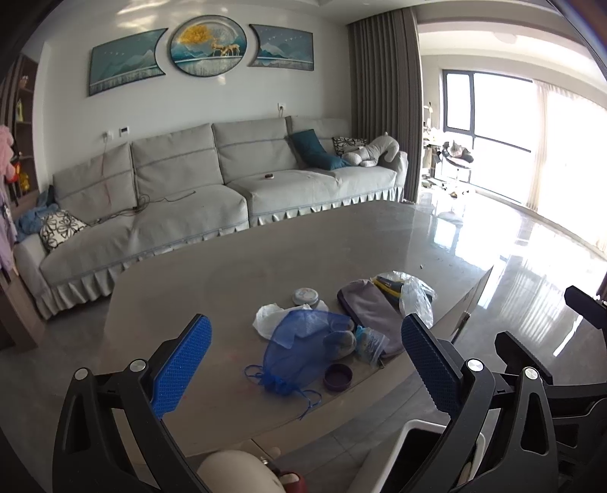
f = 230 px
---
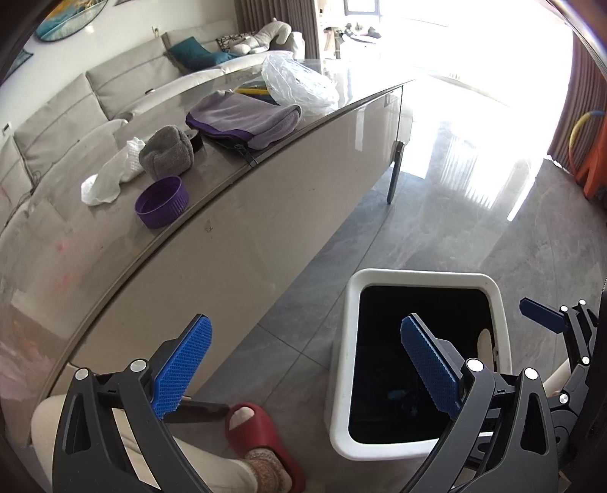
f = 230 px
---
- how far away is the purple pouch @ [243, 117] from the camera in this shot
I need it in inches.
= 9.4
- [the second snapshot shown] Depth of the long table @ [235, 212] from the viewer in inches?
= 8.1
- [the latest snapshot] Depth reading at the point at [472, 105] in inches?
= 65.7
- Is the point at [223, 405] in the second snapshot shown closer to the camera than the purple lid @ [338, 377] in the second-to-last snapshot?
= no
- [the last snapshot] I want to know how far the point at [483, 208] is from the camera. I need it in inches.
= 27.1
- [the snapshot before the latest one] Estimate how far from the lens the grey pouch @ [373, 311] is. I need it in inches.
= 17.3
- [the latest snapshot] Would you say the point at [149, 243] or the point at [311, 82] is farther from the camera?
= point at [311, 82]
